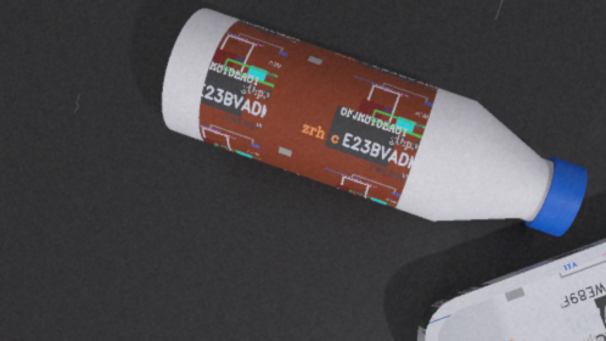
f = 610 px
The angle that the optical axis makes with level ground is 78°.
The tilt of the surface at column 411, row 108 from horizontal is 17°.
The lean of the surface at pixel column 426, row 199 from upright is 34°.
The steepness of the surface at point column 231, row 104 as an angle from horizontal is 30°.
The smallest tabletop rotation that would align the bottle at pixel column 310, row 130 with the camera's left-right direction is 20°.
